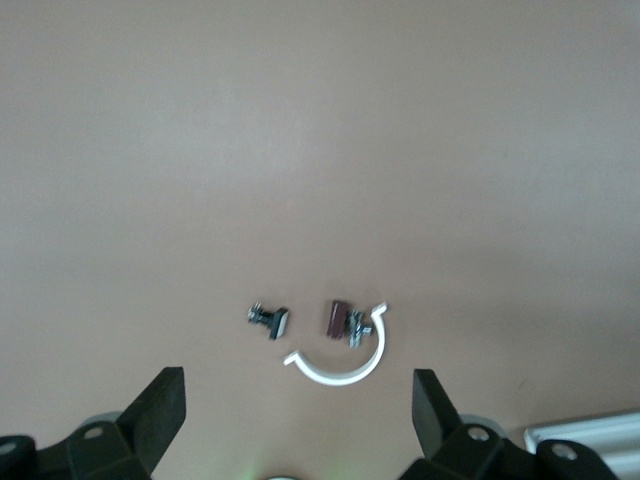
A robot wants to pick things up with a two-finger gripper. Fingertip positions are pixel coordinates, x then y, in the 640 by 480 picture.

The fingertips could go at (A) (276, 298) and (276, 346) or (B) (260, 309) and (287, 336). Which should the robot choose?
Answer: A

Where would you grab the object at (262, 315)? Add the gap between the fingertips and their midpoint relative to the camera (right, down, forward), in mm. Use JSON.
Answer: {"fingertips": [[268, 346], [271, 297]], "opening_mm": 90, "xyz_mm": [-91, 134, 667]}

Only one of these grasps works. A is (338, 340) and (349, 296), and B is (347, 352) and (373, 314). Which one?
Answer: A

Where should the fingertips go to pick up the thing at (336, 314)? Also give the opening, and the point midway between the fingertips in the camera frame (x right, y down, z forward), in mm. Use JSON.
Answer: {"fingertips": [[327, 306], [368, 338]], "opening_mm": 88, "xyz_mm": [42, 132, 656]}

